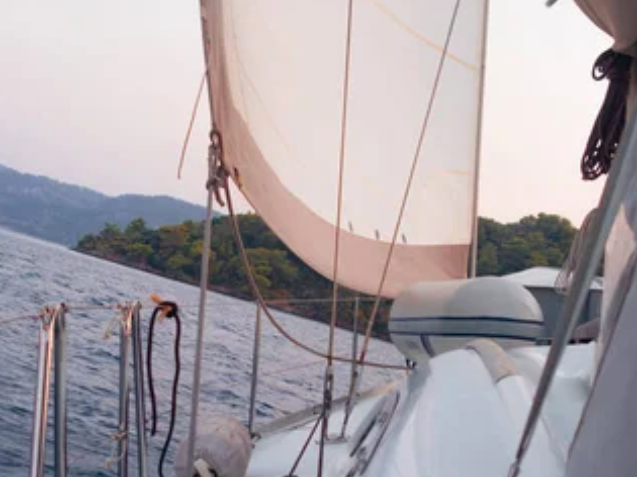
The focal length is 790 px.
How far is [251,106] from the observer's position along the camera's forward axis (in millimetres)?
2897

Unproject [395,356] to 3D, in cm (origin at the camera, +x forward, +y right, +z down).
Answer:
(1691, 166, 256)

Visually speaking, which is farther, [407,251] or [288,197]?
[407,251]

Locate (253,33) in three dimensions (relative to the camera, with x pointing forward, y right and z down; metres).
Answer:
(2.97, -0.24, -0.74)

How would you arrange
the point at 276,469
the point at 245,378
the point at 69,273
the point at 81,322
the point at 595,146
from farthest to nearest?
the point at 69,273 → the point at 81,322 → the point at 245,378 → the point at 276,469 → the point at 595,146

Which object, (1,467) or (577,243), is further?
(1,467)

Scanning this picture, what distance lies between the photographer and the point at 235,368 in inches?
408

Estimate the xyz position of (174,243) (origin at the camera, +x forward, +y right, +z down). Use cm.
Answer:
(2822, -515, 20)

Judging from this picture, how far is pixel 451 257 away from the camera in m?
4.47

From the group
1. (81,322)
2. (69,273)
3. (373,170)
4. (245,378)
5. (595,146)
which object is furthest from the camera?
(69,273)

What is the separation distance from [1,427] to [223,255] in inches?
523

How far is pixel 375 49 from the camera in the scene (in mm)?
3914

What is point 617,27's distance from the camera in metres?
1.85

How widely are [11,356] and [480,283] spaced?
19.8 feet

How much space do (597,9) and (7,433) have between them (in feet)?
15.9

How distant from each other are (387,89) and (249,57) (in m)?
1.15

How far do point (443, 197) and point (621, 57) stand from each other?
2.43 meters

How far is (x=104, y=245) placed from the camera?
37.6 meters

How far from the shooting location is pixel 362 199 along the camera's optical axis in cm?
386

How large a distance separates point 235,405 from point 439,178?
393cm

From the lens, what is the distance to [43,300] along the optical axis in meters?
14.1

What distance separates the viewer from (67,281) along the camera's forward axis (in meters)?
20.3
